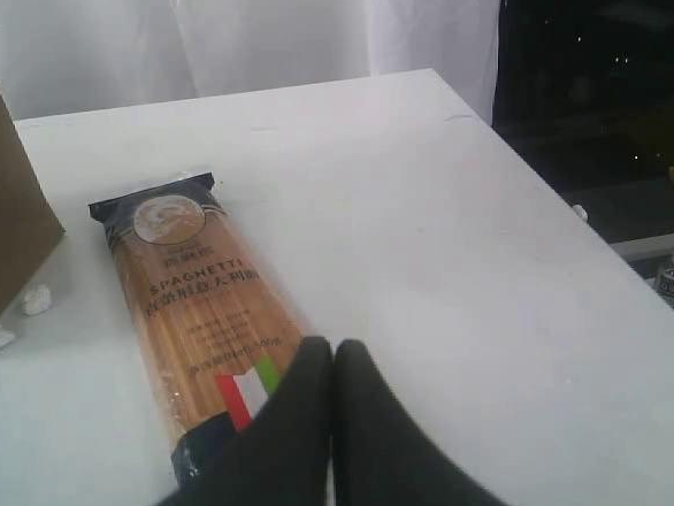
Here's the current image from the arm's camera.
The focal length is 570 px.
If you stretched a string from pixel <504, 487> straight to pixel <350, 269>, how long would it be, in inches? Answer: about 7.1 in
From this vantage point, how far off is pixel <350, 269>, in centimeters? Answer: about 40.7 cm
